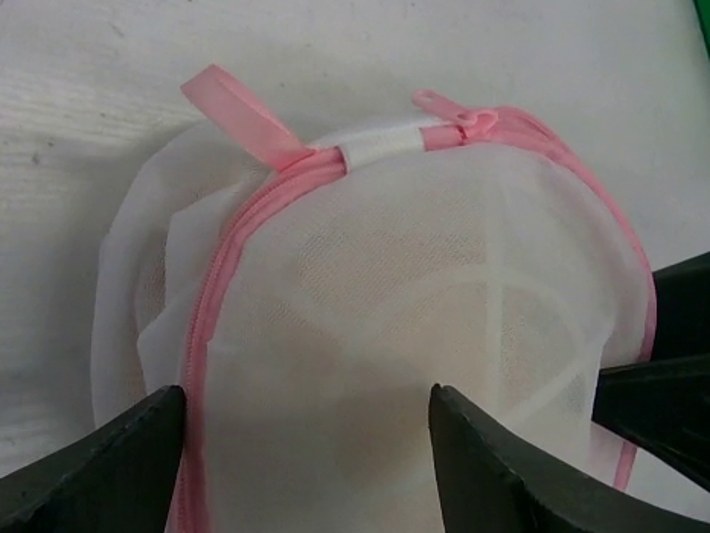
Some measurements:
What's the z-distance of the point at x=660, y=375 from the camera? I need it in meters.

0.177

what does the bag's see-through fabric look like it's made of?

it looks like a thin synthetic mesh, maybe nylon or polyester.

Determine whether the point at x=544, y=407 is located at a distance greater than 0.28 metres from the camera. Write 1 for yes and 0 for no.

0

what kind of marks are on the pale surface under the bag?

it has some small dark specks and faint streaks.

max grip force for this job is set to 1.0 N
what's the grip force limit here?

1.0 N

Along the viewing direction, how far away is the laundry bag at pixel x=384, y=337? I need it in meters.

0.149

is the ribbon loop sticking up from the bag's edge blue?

no, the ribbon loop is pink.

